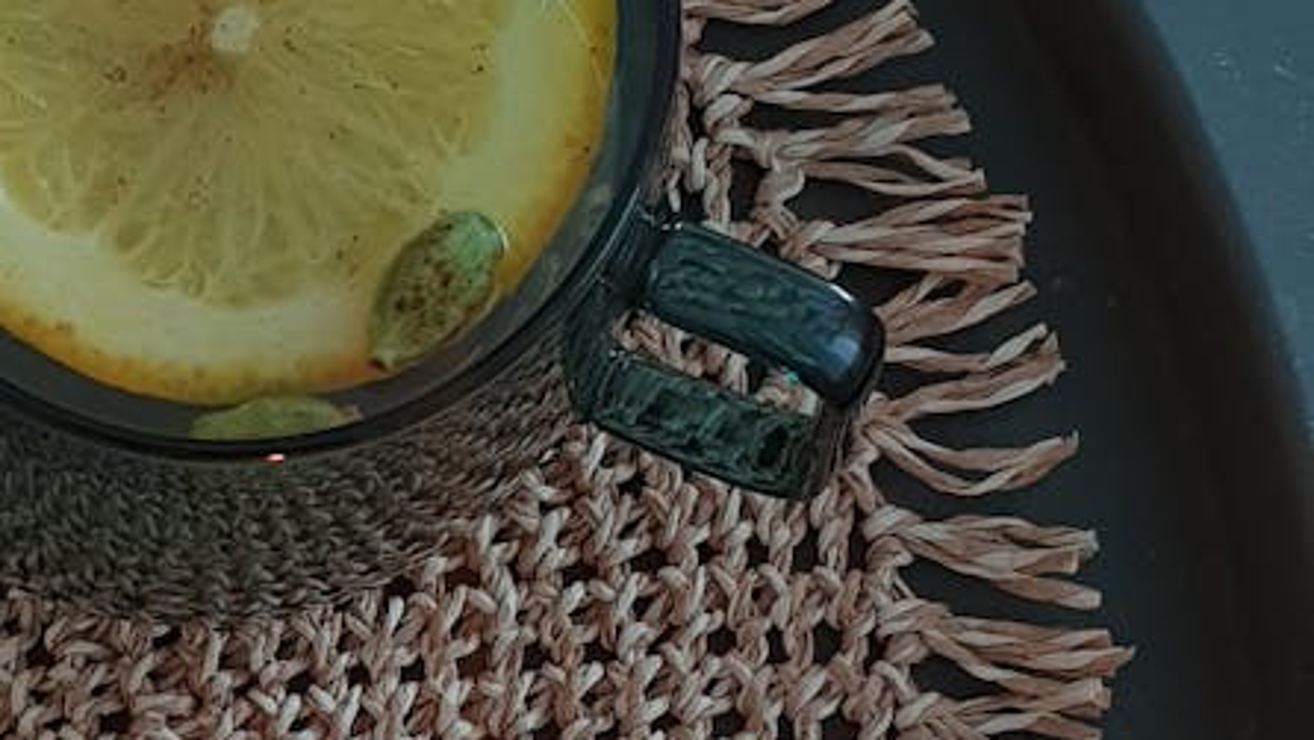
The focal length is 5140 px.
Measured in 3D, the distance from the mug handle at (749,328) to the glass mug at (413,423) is 32 millimetres.
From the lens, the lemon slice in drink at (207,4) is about 468 millimetres away.
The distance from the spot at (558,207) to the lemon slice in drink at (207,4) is 37 millimetres.
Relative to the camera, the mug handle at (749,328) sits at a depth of 465 millimetres.
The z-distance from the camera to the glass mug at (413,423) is 465 millimetres.
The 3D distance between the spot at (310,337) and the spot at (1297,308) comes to 121 millimetres.
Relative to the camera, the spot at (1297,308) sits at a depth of 529 millimetres.
